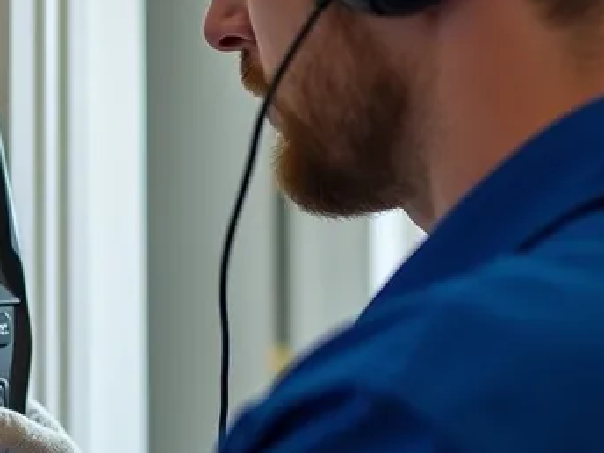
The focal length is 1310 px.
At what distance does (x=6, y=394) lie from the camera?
33.1 inches

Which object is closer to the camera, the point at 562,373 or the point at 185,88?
the point at 562,373

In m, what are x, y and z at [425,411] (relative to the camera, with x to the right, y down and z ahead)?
(0.04, 0.07, 0.49)

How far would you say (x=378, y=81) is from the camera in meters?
0.67

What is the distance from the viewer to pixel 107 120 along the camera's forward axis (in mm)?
1115

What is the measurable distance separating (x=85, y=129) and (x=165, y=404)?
789 millimetres

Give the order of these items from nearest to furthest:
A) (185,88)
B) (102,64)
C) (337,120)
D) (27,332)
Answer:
(337,120)
(27,332)
(102,64)
(185,88)

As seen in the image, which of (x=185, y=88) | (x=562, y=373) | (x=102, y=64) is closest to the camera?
(x=562, y=373)

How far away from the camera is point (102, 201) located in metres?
1.11

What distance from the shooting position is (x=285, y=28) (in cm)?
71

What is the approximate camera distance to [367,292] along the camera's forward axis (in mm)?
1610

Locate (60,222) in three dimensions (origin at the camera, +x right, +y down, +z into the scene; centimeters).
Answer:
(-19, 0, 104)

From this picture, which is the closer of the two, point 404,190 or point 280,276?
point 404,190

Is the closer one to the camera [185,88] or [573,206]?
[573,206]

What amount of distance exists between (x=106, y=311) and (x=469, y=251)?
1.89 feet

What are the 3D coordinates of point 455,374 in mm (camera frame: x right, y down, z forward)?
(57, 55, 494)

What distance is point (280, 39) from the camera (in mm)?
711

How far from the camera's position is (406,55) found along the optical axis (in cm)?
66

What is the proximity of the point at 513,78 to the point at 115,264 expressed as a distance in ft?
1.89

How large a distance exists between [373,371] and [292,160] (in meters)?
0.24

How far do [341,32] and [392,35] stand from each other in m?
0.03

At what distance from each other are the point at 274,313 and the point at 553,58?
1.22m

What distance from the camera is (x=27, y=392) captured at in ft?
2.84
